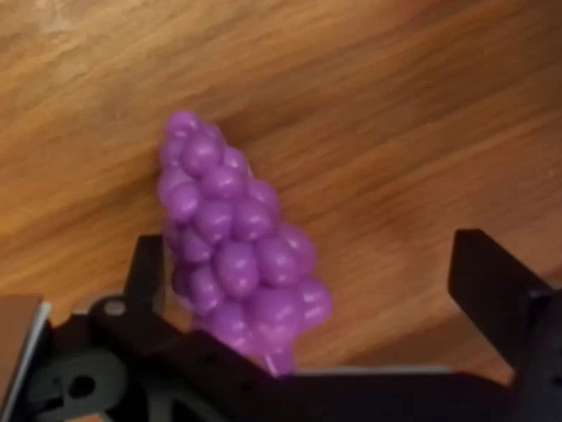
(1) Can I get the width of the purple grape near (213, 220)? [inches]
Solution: 0.4
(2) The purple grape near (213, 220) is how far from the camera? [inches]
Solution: 5.9
